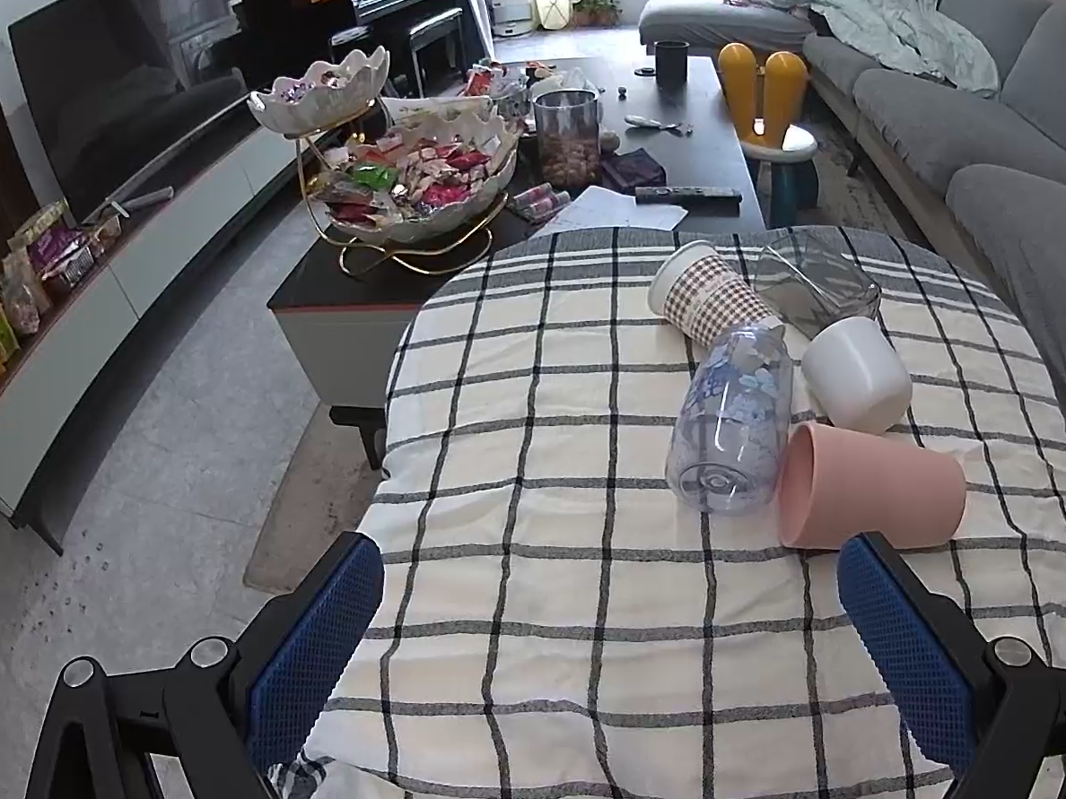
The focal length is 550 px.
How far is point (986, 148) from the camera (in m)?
1.009
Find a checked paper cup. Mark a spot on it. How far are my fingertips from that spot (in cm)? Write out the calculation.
Where the fingertips would meet: pixel (610, 524), depth: about 13.1 cm
Checked paper cup: pixel (712, 301), depth: about 39.9 cm
Forward = object depth - fingertip depth = 39.9 - 13.1 = 26.8 cm
Right of the fingertips: about 7.4 cm
Down from the fingertips: about -9.3 cm
Distance = sqrt(forward^2 + right^2 + down^2) = sqrt(26.8^2 + 7.4^2 + (-9.3)^2) = 29.3 cm
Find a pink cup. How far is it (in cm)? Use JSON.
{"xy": [873, 487], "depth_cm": 27.4}
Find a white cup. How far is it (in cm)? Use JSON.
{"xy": [857, 375], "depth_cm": 34.5}
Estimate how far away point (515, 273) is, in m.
0.524
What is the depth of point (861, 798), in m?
0.206
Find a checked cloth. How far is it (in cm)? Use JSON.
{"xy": [581, 633], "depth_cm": 28.8}
